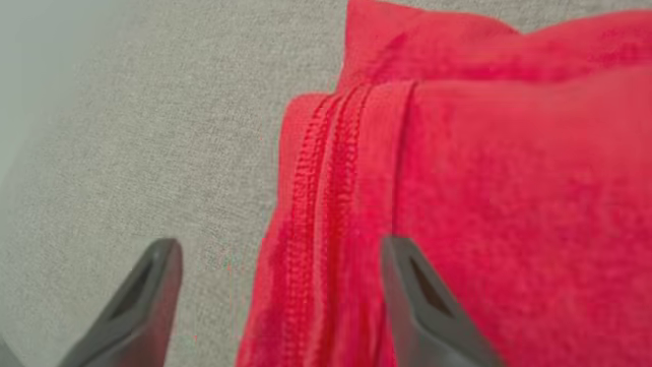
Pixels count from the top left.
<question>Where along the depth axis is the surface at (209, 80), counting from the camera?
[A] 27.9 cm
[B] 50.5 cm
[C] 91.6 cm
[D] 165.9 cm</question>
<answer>[A] 27.9 cm</answer>
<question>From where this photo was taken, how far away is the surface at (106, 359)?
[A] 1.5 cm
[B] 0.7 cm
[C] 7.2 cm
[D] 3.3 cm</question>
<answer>[C] 7.2 cm</answer>
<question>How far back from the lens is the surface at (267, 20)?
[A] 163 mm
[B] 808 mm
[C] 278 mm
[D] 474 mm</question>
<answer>[C] 278 mm</answer>
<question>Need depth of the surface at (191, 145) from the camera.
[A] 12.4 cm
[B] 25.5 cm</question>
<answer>[B] 25.5 cm</answer>
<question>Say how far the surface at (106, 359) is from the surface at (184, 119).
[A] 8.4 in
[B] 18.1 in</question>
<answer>[A] 8.4 in</answer>
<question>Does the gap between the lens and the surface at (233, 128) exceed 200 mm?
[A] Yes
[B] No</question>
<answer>[A] Yes</answer>
